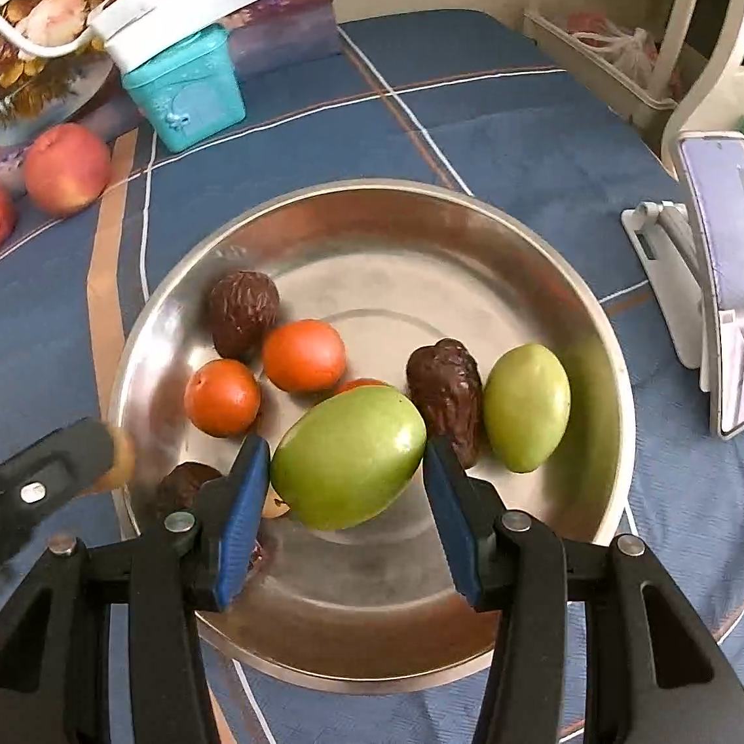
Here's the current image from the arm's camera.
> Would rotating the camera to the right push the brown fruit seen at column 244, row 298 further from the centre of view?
yes
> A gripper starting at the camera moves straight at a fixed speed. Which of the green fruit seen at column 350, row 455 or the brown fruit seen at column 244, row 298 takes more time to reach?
the brown fruit
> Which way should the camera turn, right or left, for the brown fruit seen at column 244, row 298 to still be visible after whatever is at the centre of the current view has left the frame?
left
